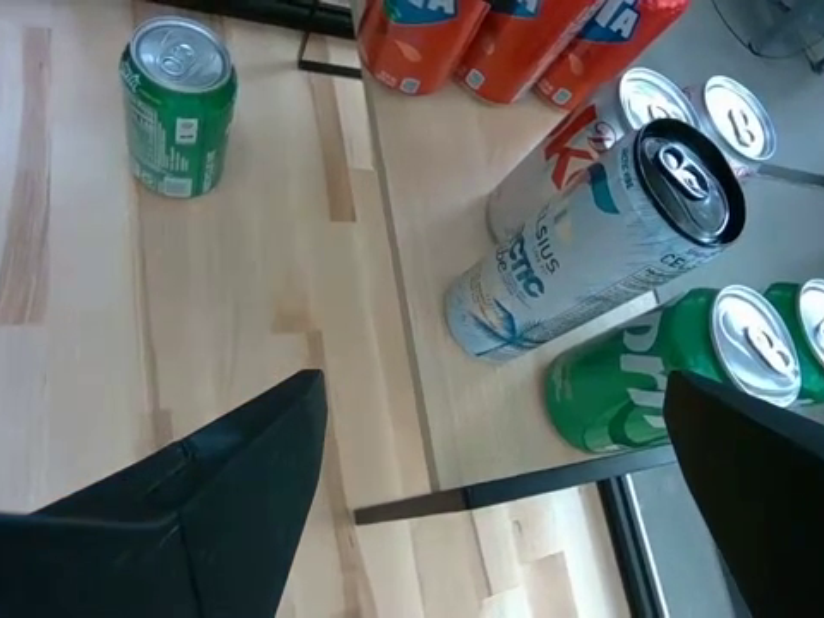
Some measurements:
Is 'go left' good advice for getting the gripper to the silver can @ (639,100), judging by the camera view?
no
Tapping the silver can @ (639,100) on its left edge sends it which way, toward the centre or away from the centre of the image?
away from the centre
Which way should the wrist shift in the image, left or right, to go from hovering above the orange can @ (414,31) to hovering above the white can @ (733,119)?
right
In a horizontally flipped print of this photo, which half, right or left, should you tell a friend to check for the red can @ (627,24)?
left
